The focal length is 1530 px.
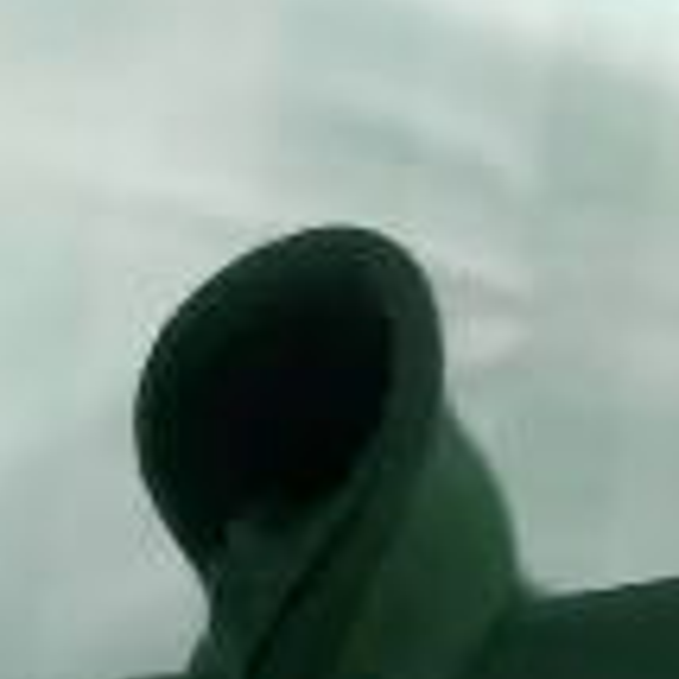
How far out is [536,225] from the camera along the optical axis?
16.10 inches

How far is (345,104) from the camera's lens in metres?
0.385

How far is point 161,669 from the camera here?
349 mm

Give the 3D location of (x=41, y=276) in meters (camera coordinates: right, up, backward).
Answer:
(-0.067, 0.014, -0.345)

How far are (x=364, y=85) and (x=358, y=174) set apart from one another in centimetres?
2.2

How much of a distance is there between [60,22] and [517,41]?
12.4 centimetres

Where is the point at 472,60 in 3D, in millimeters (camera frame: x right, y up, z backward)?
(34, 72, -404)

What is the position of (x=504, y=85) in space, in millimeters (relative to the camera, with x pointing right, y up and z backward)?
(43, 66, -408)

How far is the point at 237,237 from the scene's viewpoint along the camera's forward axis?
0.369 metres

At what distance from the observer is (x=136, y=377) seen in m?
0.352

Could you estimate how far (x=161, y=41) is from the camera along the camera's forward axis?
0.364 m

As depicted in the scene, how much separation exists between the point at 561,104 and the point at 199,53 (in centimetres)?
10.4

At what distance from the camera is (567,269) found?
41.3 cm

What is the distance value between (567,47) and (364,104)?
0.066 meters

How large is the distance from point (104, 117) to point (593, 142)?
0.138m

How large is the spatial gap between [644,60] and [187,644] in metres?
0.205

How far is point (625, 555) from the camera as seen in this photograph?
1.361 ft

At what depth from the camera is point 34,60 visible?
0.350 metres
